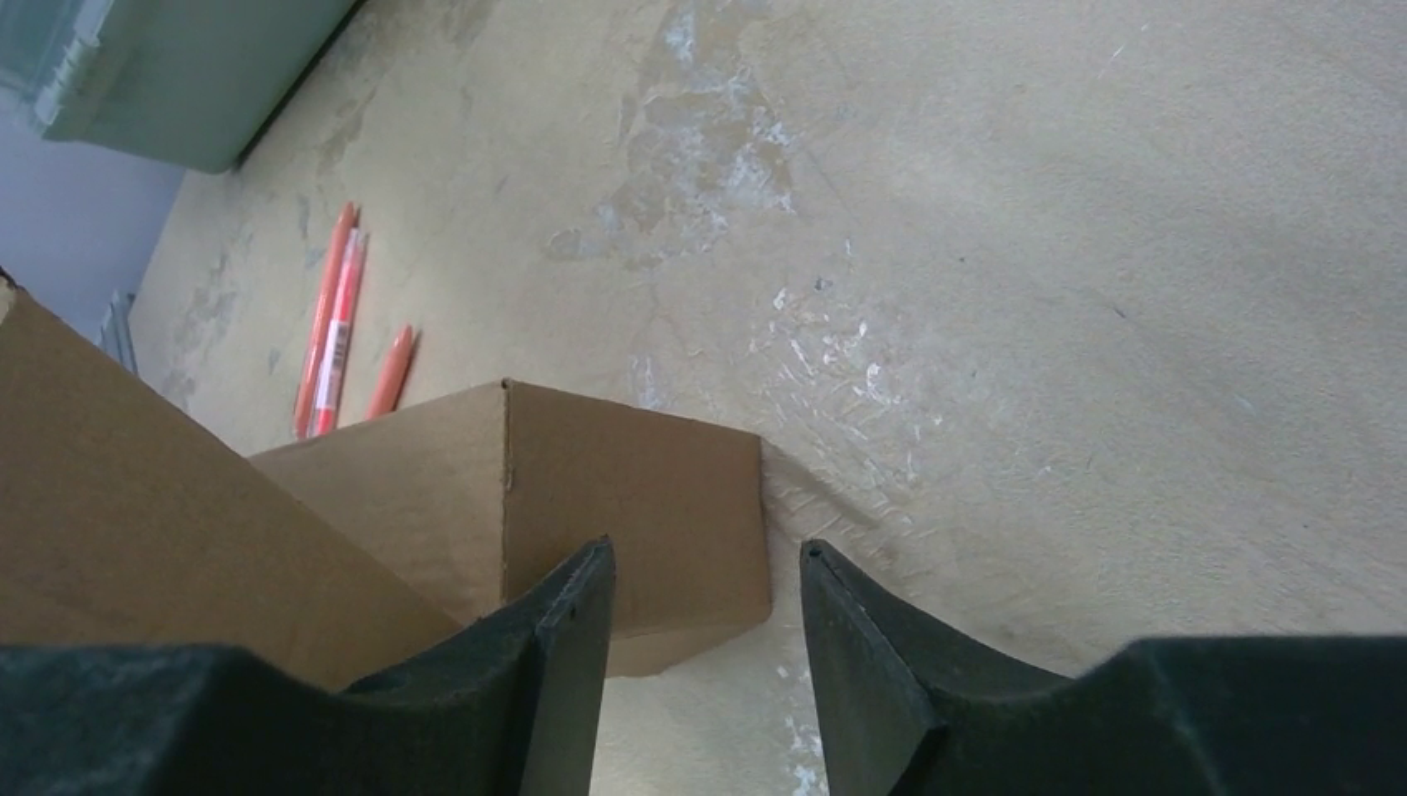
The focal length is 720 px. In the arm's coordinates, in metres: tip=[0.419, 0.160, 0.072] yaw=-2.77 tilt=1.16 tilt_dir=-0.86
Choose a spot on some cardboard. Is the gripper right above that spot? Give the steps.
Cardboard: at (472, 485)
Where the gripper would land: (841, 593)
Gap right in the picture ≈ -0.035 m
Gap up in the picture ≈ 0.020 m
Picture right, in the arm's axes = (cos(yaw), sin(yaw)) = (cos(-2.77), sin(-2.77)) = (-0.932, -0.363)
Picture up, in the arm's axes = (-sin(yaw), cos(yaw)) = (0.363, -0.932)
Move = gap right * picture right + gap up * picture up = -0.035 * (-0.932, -0.363) + 0.020 * (0.363, -0.932) = (0.040, -0.006) m
New position = tip + move = (0.419, 0.160) + (0.040, -0.006) = (0.459, 0.154) m
Length of the move = sqrt(0.040^2 + (-0.006)^2) = 0.040 m
Lined up (within 0.02 m)? 0.040 >= 0.02, so no
